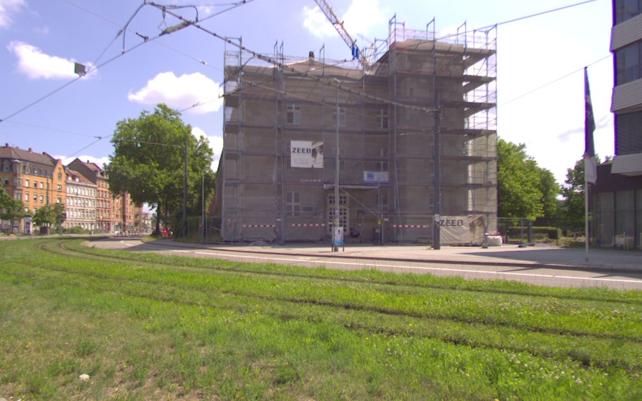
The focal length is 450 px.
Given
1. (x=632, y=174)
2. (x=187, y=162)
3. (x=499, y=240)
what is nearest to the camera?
(x=632, y=174)

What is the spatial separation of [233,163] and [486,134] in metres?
19.3

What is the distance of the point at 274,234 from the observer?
33.1 metres

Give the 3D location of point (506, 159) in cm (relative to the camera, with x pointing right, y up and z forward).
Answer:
(2418, 517, 6074)

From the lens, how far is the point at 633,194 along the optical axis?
30.4 metres

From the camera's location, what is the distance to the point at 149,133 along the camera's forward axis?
56.4m

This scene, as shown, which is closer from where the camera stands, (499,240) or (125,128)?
(499,240)

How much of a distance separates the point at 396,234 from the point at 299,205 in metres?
7.42

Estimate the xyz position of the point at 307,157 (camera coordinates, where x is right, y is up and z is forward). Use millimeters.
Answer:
(-1040, 3042, 32566)

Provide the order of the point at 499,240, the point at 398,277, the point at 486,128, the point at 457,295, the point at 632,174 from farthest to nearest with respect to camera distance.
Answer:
the point at 486,128 → the point at 499,240 → the point at 632,174 → the point at 398,277 → the point at 457,295

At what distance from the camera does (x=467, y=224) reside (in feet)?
96.6

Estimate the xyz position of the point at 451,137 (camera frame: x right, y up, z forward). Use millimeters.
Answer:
(10038, 4777, 35743)

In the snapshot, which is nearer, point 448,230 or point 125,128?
point 448,230

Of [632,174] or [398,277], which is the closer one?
[398,277]

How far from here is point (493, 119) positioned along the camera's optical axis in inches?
1385

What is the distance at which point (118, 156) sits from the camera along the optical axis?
5377 cm

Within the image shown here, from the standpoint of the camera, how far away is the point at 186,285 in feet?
33.9

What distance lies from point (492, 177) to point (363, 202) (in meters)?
9.83

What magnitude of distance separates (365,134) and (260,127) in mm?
8012

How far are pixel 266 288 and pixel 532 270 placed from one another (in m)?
9.78

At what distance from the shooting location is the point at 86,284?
10213mm

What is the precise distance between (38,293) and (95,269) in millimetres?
5672

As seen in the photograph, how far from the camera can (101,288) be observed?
9616mm
